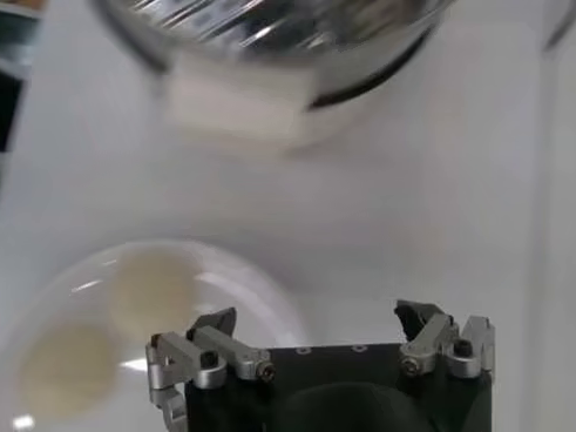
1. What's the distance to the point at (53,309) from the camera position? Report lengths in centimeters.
Estimated at 37.7 cm.
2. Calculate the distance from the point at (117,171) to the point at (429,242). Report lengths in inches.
About 13.7 in.
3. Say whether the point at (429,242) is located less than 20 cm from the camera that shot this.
no
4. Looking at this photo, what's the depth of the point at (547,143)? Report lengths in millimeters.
The depth is 457 mm.
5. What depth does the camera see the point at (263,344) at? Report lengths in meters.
Somewhere near 0.392 m.
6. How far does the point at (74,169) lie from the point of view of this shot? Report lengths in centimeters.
Maybe 40.6 cm.
